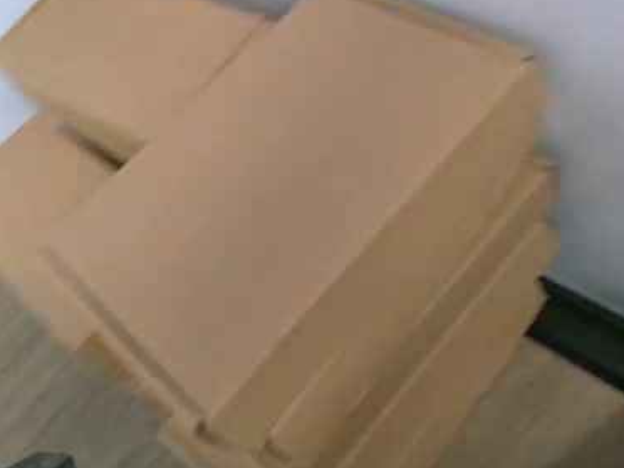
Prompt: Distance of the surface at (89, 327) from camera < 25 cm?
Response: no

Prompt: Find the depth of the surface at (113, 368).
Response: 37.9 cm

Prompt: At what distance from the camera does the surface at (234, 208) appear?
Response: 28.2 cm

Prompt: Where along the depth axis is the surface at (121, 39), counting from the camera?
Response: 39.2 cm

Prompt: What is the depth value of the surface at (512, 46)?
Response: 28.2 cm

